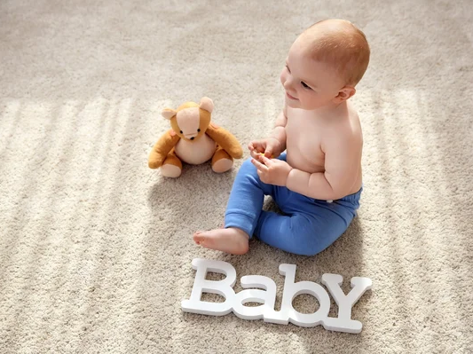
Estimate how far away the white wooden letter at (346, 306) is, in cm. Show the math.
Edges: (339, 274), (339, 331)
True size ~ 11.5 cm
Size in the image = 331 - 274 = 57 px
Focal length ~ 530 px
Depth = focal length * true size / size in the image = 530 * 11.5 / 57 = 106.9 cm
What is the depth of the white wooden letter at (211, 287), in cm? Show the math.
Edges: (208, 259), (208, 315)
True size ~ 11.5 cm
Size in the image = 315 - 259 = 56 px
Depth = focal length * true size / size in the image = 530 * 11.5 / 56 = 108.8 cm
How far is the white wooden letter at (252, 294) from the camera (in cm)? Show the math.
Edges: (254, 275), (254, 319)
True size ~ 9.1 cm
Size in the image = 319 - 275 = 44 px
Depth = focal length * true size / size in the image = 530 * 9.1 / 44 = 109.6 cm
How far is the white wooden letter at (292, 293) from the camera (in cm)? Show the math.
Edges: (264, 316), (327, 316)
True size ~ 12.8 cm
Size in the image = 327 - 264 = 63 px
Depth = focal length * true size / size in the image = 530 * 12.8 / 63 = 107.7 cm
